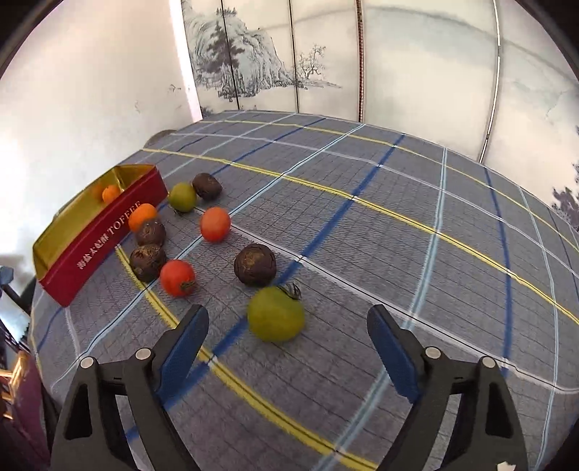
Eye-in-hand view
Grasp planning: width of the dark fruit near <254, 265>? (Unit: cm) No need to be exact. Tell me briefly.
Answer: Something like 3 cm.
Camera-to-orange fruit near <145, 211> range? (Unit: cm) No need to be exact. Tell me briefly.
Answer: 22 cm, roughly.
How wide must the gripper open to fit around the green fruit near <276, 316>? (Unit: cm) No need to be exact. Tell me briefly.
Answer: Best guess: 4 cm.
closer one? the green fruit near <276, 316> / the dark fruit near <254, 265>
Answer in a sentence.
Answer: That's the green fruit.
